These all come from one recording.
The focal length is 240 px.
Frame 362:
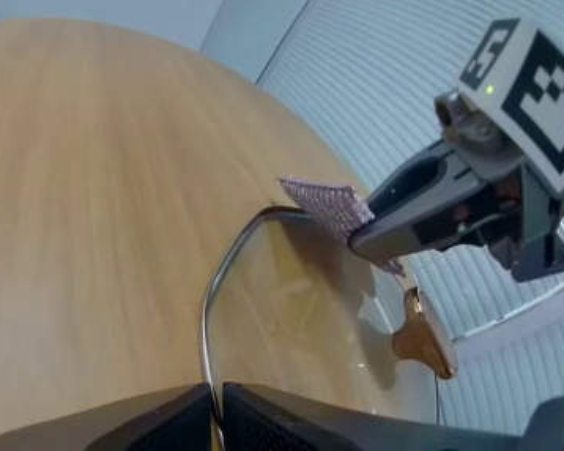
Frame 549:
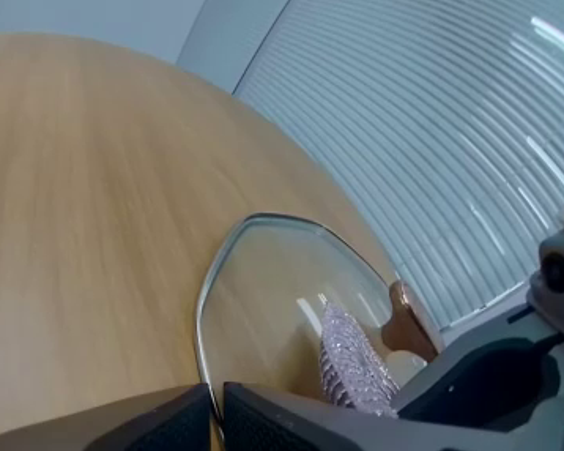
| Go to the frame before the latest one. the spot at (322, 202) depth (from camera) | 20 cm |
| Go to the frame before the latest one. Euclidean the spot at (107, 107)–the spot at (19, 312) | 23 cm |
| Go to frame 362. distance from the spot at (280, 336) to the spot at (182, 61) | 55 cm |
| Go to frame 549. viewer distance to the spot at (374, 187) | 54 cm |
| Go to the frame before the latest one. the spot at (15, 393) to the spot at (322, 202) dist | 24 cm |
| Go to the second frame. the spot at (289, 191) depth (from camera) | 34 cm |
